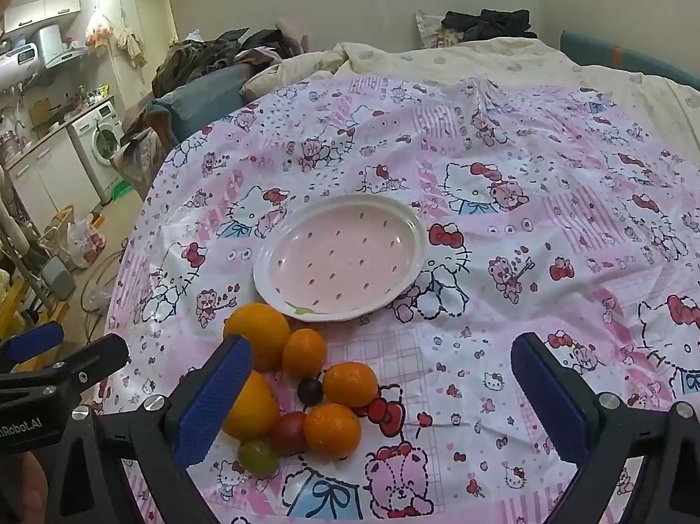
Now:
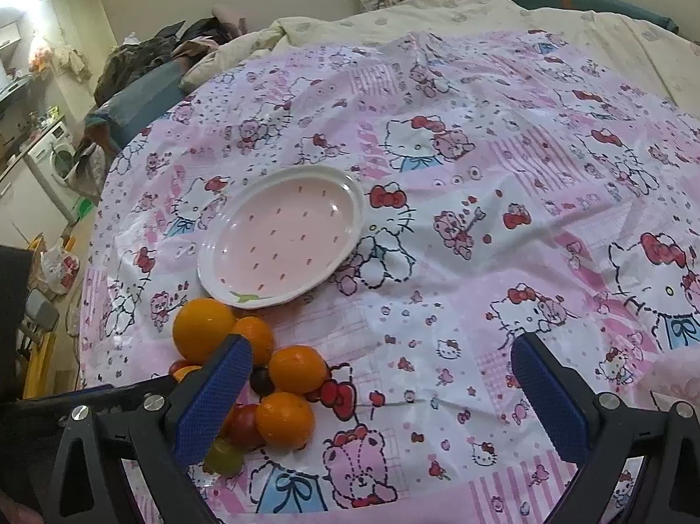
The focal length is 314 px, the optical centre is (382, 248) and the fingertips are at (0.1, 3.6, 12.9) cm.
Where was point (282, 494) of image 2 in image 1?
[318, 500]
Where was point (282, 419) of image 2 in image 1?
[336, 429]
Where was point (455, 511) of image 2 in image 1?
out of view
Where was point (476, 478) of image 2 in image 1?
[506, 499]
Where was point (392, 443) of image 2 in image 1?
[434, 460]
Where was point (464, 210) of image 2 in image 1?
[516, 258]
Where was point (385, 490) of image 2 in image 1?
[423, 503]
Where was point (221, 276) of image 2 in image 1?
[276, 285]
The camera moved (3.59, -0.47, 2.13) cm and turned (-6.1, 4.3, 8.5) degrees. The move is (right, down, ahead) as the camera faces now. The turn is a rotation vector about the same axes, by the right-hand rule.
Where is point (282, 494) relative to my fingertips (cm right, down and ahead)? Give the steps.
In image 1: (318, 500)
Lens distortion: too large to triangulate
Depth by eye ≈ 15.6 cm
Right of the camera ≈ -6.8 cm
Down from the camera ≈ 16.9 cm
Offset = (right, down, depth) − fingertips = (-6.8, 16.9, 15.6) − (0.1, 3.6, 12.9) = (-6.9, 13.3, 2.7) cm
Would the fingertips close on that exact spot? no
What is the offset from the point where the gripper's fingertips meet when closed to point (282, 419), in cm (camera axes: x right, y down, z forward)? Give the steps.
In image 1: (336, 429)
Lens distortion: too large to triangulate
Depth by eye ≈ 17.8 cm
Right of the camera ≈ -6.7 cm
Down from the camera ≈ 11.4 cm
Offset = (right, down, depth) − fingertips = (-6.7, 11.4, 17.8) − (0.1, 3.6, 12.9) = (-6.8, 7.8, 4.9) cm
Would the fingertips close on that exact spot? no
